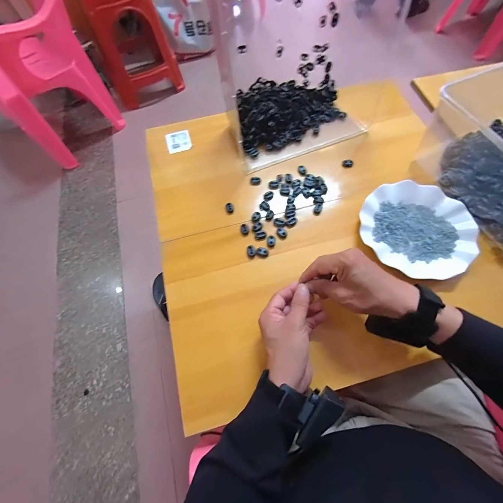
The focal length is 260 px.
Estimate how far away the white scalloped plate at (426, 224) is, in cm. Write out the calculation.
Edges: (359, 230), (478, 230)
Real size ≈ 20.7 cm
Size in pixels = 478 − 359 = 119 px
Depth = focal length × real size ÷ size in pixels = 260 × 20.7 ÷ 119 = 45.2 cm
